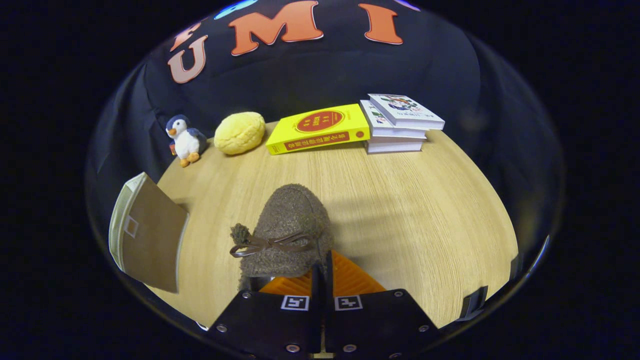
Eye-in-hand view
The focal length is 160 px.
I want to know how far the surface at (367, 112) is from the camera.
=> Approximately 40cm.
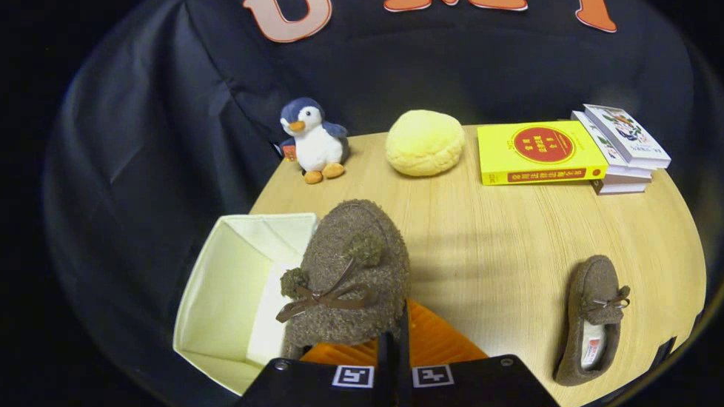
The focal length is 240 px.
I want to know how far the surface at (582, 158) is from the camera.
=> Approximately 31cm.
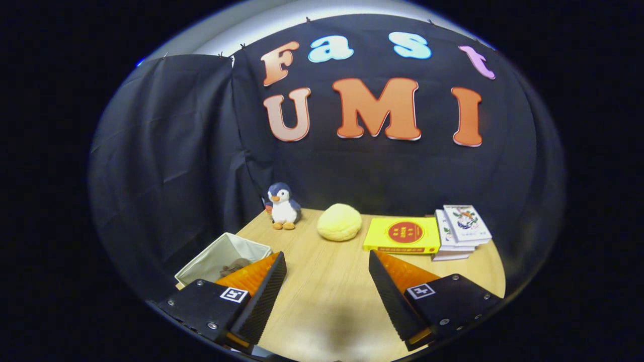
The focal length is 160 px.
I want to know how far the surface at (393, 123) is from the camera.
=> Approximately 60cm.
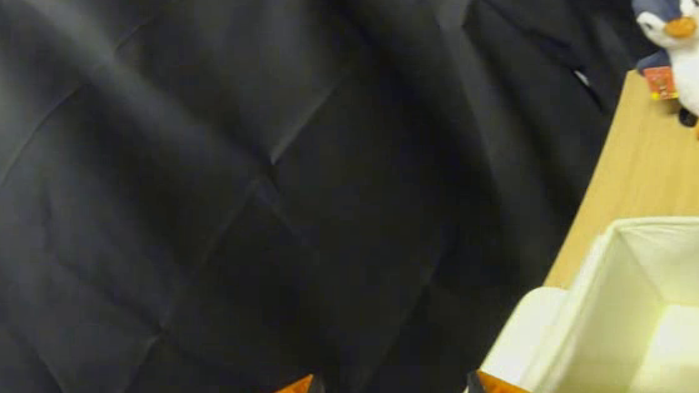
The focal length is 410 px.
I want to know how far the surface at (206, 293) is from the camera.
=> Approximately 67cm.
